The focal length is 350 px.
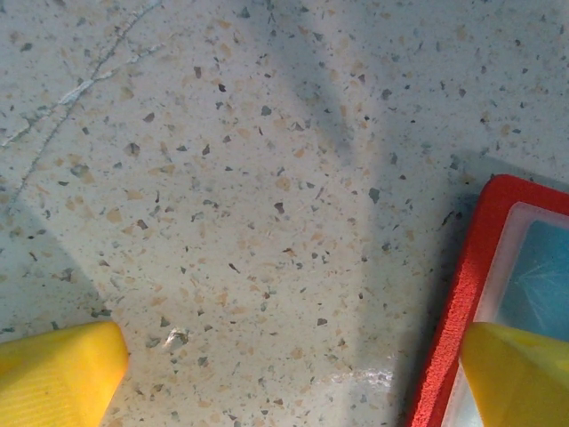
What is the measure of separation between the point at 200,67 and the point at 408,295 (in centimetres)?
8.8

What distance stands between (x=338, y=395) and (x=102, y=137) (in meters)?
0.10

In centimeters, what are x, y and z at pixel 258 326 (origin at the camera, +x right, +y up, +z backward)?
(-0.7, -3.2, -9.8)

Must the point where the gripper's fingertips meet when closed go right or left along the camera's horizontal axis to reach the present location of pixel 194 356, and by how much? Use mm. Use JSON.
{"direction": "left", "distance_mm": 26}

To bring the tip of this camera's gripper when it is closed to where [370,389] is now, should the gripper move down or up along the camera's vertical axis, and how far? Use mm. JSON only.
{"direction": "down", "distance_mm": 20}

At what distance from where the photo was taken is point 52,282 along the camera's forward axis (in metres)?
0.09

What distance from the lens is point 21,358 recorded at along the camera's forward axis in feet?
0.23

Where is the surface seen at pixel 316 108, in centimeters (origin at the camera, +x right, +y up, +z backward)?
(0.9, 2.9, -9.6)

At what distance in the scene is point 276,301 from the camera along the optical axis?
99mm

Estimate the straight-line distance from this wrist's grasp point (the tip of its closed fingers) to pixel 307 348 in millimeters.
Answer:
11

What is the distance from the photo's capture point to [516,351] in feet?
0.24

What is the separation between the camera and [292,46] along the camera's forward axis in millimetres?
93

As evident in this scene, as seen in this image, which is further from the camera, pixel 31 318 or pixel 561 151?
pixel 561 151

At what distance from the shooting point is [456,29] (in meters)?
0.10

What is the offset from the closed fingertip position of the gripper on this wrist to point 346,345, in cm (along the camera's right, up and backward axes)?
(1.7, -0.5, -1.0)

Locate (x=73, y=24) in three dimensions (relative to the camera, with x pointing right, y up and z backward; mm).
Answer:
(-52, 47, -85)

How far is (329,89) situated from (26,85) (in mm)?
77

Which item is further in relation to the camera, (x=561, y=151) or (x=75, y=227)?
(x=561, y=151)

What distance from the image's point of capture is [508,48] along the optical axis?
0.10m

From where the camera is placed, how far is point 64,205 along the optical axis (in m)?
0.09

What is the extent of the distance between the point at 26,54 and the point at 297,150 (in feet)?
0.23

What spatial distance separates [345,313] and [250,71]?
0.07m

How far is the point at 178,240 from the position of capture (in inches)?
3.66
